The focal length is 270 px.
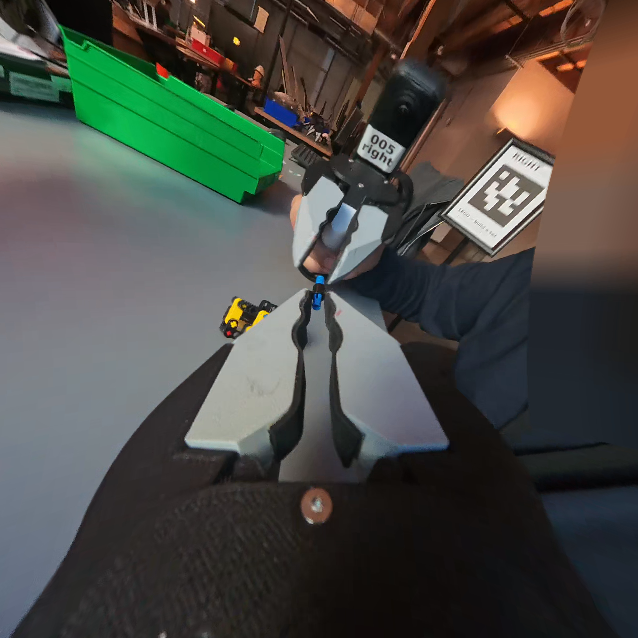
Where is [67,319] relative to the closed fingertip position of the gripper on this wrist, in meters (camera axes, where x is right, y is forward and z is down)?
(-0.166, 0.025, 0.016)

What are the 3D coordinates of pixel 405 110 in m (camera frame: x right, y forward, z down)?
(0.068, 0.212, -0.165)

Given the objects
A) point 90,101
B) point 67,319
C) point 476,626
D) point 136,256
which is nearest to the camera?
point 476,626

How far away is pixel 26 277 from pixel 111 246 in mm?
72

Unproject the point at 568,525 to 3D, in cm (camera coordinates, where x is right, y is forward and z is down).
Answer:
(18.8, 20.1, 15.5)

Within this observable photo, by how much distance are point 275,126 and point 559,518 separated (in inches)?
121.20

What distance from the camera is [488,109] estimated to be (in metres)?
4.269

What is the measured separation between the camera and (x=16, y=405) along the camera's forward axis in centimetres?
13.4

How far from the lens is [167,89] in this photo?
14.56 inches

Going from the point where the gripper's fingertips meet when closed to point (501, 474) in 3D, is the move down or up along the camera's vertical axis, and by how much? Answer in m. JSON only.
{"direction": "down", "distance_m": 0.049}

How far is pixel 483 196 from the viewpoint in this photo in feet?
2.985

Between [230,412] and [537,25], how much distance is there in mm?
5847

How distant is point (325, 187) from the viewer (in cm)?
22.1

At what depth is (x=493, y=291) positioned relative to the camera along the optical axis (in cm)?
38.0

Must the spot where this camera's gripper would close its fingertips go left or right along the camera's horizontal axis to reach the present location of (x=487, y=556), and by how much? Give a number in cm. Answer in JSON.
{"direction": "right", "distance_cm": 2.8}

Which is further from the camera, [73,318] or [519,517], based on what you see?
[73,318]

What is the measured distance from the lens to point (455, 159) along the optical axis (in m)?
4.730

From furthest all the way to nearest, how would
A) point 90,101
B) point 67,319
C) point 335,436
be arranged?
point 90,101 > point 67,319 > point 335,436

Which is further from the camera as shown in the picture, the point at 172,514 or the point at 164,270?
the point at 164,270

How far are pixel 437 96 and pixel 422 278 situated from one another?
0.267 metres

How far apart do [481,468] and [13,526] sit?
17.2cm

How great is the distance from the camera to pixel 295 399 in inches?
2.94

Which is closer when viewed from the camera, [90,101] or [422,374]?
[422,374]

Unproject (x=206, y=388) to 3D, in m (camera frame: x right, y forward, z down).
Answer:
(-0.033, 0.078, 0.020)

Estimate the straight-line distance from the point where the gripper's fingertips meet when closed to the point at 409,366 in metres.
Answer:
0.078

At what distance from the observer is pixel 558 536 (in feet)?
0.668

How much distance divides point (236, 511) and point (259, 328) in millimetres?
63
